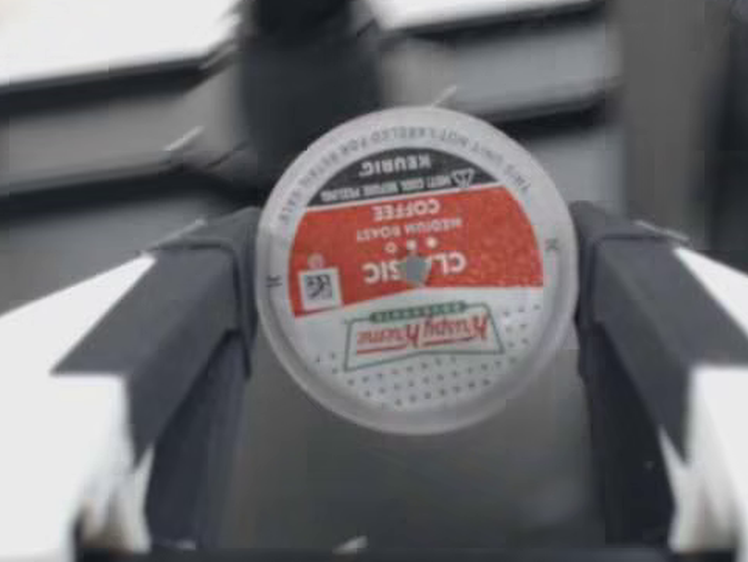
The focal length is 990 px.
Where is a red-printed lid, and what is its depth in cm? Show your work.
Location: (418, 286)
Edges: (417, 109), (417, 432)
Apparent size = 432 - 109 = 323 px
True size ≈ 3.8 cm
Depth = focal length × true size / apparent size = 990 × 3.8 / 323 = 11.6 cm
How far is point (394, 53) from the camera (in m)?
0.818
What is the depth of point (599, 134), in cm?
75.2
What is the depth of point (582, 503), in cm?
48.4
